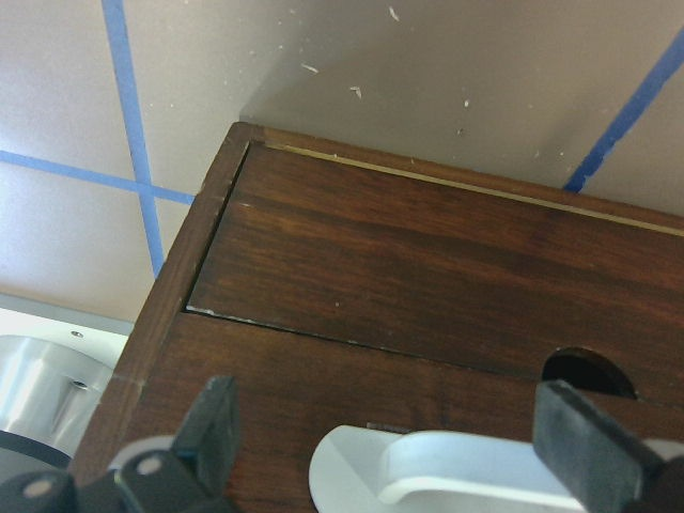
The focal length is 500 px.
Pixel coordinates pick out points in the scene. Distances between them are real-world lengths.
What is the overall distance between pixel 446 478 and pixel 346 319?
6.8 centimetres

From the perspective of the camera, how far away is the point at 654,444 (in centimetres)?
17.3

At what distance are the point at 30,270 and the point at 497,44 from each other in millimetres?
403

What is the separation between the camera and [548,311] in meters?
0.213

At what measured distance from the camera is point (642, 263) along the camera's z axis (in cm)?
24.2

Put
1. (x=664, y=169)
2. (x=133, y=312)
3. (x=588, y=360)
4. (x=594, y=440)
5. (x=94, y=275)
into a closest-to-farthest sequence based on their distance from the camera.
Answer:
(x=594, y=440) → (x=588, y=360) → (x=664, y=169) → (x=94, y=275) → (x=133, y=312)

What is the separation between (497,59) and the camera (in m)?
0.218

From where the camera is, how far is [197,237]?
20.8 cm

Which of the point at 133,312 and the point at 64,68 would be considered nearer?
the point at 64,68

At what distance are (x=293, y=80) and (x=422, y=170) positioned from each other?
7.8cm

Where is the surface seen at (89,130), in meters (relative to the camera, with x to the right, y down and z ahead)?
(-0.149, -0.071, 0.285)

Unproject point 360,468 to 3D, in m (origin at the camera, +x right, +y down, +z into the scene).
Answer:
(0.003, 0.069, 0.162)

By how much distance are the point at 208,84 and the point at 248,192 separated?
0.065 metres

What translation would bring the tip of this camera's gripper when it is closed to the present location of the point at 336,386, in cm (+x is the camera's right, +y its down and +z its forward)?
(-1.7, 0.8, 1.8)

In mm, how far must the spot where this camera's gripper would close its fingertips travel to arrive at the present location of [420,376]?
30

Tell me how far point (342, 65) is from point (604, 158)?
138 mm

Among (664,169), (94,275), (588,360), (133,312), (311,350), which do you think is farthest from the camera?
(133,312)

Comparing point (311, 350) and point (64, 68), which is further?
point (64, 68)

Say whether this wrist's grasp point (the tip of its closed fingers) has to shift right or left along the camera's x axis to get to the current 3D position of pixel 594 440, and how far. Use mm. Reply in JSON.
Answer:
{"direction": "right", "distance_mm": 42}

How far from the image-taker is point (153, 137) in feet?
0.924

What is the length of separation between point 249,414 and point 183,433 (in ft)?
0.186

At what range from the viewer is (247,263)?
204 millimetres

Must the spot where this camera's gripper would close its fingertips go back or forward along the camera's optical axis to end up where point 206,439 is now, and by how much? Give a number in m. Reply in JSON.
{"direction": "back", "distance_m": 0.045}

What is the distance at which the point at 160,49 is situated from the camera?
0.238 metres

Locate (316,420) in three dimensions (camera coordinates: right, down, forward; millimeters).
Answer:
(-11, 56, 169)

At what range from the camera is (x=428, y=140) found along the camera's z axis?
10.11 inches

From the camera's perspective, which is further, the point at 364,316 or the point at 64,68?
the point at 64,68
